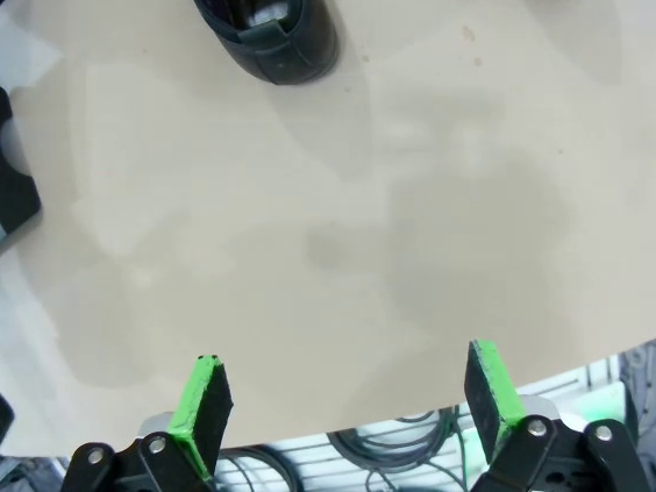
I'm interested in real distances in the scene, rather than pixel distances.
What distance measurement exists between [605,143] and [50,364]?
2.101 ft

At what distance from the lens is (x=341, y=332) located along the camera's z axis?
1.135 feet

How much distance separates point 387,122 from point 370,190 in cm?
5.2

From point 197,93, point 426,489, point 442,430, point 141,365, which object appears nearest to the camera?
point 197,93

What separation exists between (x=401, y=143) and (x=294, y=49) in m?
0.110

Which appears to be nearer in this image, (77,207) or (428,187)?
(428,187)

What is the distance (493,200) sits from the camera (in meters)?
0.294

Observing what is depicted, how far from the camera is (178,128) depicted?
332 mm

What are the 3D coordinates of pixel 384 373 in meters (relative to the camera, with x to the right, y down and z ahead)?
(0.048, 0.109, 0.348)

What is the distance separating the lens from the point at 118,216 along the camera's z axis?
0.367 metres

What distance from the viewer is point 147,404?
42.0 cm

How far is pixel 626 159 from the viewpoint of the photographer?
0.262 meters

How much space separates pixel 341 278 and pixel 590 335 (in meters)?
0.217

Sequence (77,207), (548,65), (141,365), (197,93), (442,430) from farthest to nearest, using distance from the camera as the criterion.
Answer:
(442,430) > (141,365) > (77,207) > (197,93) > (548,65)

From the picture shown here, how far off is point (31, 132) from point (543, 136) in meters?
0.491

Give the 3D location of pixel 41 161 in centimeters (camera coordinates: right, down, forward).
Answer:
(-30.8, -9.4, 37.4)

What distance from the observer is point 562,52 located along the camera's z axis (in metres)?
0.255

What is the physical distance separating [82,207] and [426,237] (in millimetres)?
329

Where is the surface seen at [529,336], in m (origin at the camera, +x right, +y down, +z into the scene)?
(0.165, 0.073, 0.312)

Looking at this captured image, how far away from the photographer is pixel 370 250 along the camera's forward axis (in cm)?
32.4

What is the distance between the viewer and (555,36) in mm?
253

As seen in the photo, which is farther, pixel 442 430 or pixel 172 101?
pixel 442 430

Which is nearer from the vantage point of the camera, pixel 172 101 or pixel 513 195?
pixel 513 195
